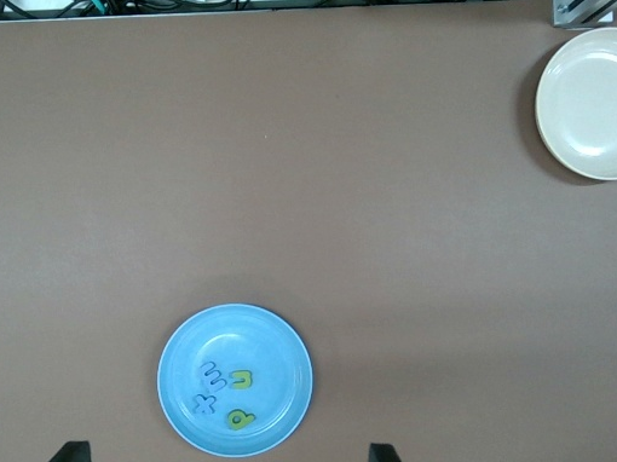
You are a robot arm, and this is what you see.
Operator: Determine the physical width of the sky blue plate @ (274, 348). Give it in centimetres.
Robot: roughly 20 centimetres
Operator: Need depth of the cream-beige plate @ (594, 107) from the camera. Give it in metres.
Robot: Its depth is about 0.64 metres.
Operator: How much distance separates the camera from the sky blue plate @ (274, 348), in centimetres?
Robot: About 62 centimetres.
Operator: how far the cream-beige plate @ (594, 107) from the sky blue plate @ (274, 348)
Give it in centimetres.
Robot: My estimate is 55 centimetres.
